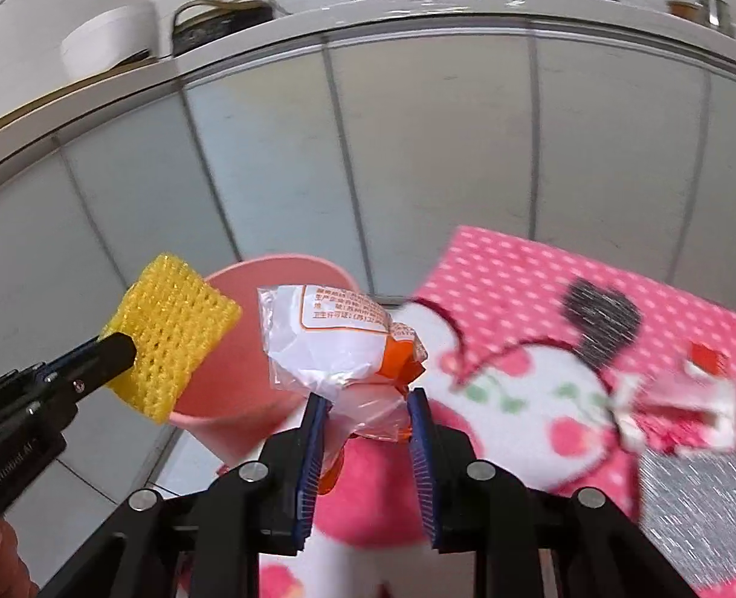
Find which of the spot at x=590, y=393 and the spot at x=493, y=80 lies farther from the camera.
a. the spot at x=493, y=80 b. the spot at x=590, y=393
a. the spot at x=493, y=80
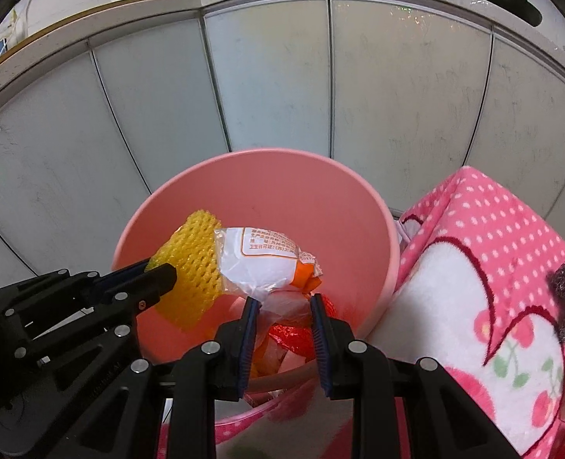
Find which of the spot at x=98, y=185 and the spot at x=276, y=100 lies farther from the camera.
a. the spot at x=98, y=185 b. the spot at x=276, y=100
b. the spot at x=276, y=100
